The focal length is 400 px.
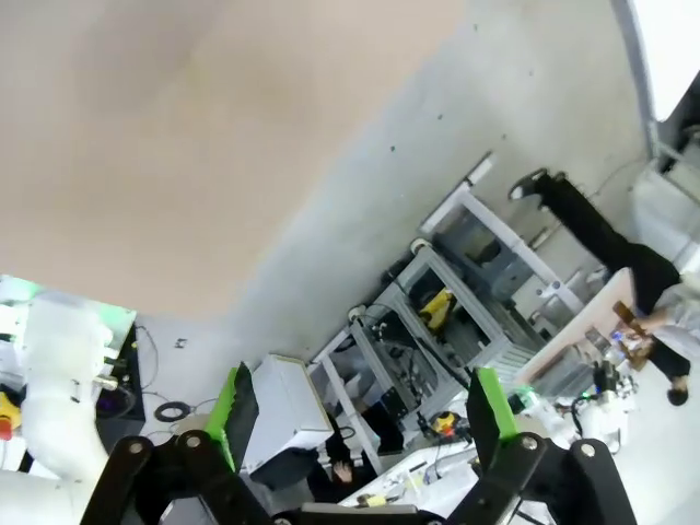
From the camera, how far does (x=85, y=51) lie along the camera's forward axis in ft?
0.73

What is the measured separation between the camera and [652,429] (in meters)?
3.12

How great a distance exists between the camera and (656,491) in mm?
2802

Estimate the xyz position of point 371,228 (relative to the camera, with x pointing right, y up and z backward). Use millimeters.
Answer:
(80, 209, -1703)

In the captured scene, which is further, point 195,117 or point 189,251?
point 189,251

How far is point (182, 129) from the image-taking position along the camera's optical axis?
0.31 meters

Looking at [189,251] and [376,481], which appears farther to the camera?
[376,481]

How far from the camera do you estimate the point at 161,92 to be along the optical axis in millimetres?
278

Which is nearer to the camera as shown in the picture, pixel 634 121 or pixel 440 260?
pixel 440 260

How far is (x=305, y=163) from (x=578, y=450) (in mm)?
358

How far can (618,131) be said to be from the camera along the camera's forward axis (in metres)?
2.06

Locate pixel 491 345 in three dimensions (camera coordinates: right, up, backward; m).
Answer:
(0.589, -0.292, -1.593)

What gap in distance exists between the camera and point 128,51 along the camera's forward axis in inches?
9.52

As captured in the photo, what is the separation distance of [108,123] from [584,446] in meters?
0.37

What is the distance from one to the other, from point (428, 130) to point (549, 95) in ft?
2.44

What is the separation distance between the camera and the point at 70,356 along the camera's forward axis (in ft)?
1.53

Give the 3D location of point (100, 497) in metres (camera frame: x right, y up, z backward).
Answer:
(-0.060, -0.052, -0.069)

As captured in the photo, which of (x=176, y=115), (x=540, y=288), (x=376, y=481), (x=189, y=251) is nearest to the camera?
(x=176, y=115)

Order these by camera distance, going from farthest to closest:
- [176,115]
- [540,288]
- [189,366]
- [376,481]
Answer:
[189,366] > [376,481] > [540,288] > [176,115]

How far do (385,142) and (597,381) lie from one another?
53.67 inches

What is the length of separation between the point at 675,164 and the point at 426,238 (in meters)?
2.77

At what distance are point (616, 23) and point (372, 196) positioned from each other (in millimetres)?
1712

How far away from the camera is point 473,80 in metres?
1.42
